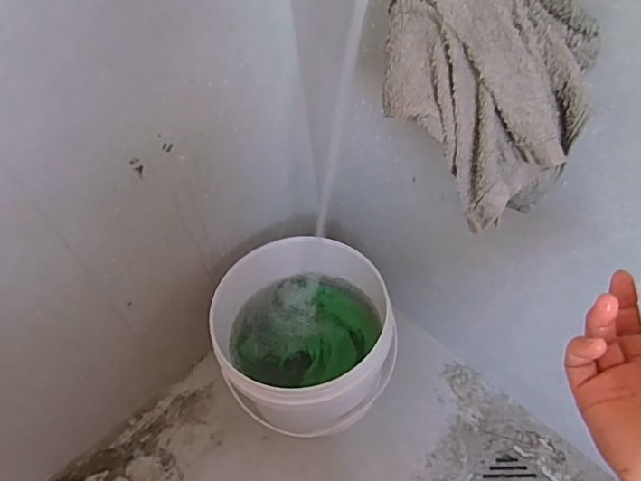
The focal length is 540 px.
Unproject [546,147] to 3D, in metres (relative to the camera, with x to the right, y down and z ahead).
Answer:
(0.151, -0.061, 0.356)

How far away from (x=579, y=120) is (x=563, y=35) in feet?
0.186

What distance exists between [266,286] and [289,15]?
33.2 centimetres

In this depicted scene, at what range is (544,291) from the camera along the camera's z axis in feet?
1.805

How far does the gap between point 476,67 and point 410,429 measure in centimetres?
51.9

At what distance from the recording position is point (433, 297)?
732mm

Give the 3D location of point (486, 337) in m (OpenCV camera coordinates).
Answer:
(0.221, 0.130, 0.694)

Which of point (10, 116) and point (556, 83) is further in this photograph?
point (10, 116)

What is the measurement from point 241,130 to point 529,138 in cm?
36.7

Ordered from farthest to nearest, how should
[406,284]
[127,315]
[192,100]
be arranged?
[406,284] → [127,315] → [192,100]

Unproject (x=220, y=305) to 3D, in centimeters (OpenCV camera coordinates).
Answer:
(-12.4, 8.3, 67.7)

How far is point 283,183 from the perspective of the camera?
2.452 feet

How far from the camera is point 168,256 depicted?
2.159ft

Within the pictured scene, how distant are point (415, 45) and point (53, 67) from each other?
29.4cm

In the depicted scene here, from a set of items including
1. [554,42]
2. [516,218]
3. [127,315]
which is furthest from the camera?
[127,315]

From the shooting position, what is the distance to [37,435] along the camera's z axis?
0.668 metres

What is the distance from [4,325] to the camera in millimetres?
545

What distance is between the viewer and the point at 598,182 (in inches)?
16.65

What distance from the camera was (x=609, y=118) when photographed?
0.386 metres

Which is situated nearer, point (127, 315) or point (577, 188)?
point (577, 188)

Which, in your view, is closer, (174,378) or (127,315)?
(127,315)

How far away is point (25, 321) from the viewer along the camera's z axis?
560 mm

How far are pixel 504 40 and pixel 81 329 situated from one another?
0.529 metres
